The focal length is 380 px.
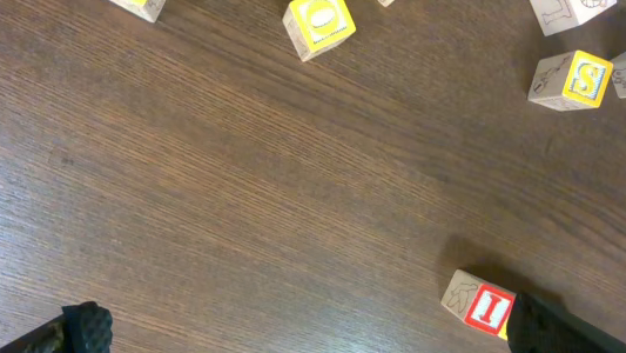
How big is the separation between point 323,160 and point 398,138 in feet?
0.182

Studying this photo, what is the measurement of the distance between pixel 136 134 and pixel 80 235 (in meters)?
0.073

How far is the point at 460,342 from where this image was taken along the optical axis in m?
0.292

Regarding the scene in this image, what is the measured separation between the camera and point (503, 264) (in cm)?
29.2

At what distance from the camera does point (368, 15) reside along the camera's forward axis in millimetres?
258

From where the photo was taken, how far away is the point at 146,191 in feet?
0.777

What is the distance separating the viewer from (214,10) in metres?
0.237

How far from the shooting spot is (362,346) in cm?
27.5

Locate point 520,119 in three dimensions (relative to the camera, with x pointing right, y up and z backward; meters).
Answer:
(0.153, 0.042, -0.288)

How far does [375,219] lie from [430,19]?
0.143 m

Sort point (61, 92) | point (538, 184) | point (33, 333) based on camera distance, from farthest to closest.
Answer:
point (538, 184)
point (61, 92)
point (33, 333)

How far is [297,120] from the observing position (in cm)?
25.3

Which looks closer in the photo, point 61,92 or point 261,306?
point 61,92

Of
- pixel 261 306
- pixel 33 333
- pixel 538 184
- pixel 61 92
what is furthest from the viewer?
pixel 538 184

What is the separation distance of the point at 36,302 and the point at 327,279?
0.614 feet

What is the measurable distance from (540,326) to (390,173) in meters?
0.189

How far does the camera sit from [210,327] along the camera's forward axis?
25.2 centimetres

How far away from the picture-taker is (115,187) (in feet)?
0.763

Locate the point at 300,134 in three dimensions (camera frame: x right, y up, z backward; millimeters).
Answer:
(-9, 27, -254)

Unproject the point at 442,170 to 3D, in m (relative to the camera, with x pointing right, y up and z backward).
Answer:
(0.092, 0.004, -0.277)

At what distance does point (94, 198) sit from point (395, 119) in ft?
0.666

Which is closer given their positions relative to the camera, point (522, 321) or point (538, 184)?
point (522, 321)

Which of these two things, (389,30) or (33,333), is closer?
(33,333)
